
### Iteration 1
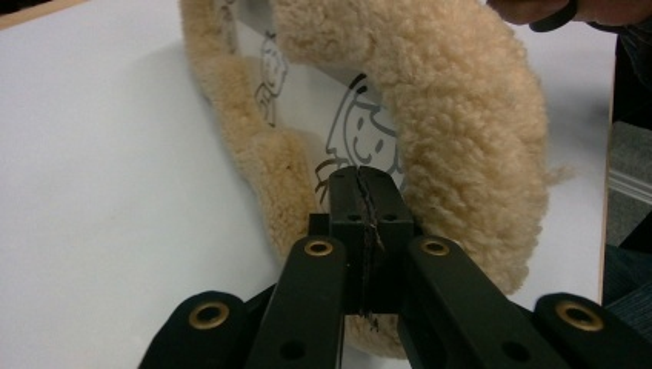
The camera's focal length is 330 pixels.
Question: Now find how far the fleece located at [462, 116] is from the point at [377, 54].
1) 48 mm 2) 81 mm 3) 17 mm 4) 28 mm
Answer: 4

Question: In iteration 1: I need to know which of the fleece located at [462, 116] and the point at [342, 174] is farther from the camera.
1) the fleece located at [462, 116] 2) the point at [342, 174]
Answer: 2

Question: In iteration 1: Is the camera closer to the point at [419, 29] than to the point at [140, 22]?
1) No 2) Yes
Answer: 2


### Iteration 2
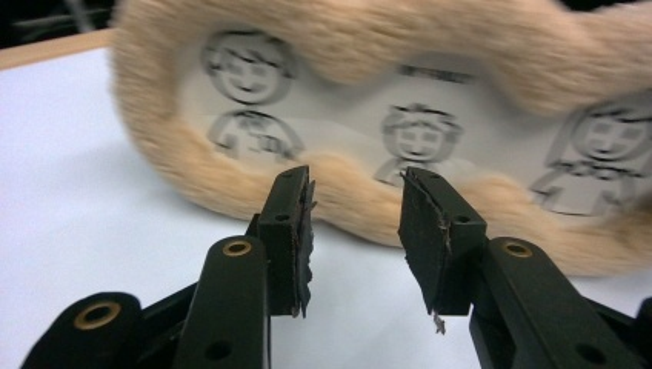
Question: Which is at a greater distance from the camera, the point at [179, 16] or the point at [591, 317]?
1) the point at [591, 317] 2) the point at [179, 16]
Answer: 2

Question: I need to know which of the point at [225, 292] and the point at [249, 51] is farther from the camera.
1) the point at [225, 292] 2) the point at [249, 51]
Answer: 2

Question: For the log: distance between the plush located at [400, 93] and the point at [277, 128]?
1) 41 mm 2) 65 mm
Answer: 2

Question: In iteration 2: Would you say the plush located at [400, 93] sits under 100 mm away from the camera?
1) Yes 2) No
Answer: 2

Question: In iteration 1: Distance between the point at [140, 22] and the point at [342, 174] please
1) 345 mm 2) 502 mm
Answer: 1

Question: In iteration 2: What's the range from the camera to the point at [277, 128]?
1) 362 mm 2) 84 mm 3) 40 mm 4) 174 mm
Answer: 4

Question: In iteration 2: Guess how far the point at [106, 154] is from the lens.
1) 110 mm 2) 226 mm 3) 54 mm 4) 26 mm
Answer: 2

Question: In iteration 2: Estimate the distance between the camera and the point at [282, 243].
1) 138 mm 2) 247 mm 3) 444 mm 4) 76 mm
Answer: 4

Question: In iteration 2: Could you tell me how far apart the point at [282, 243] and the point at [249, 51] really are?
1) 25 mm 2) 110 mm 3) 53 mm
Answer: 2

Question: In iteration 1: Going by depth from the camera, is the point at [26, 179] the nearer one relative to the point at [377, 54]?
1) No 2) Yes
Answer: 1

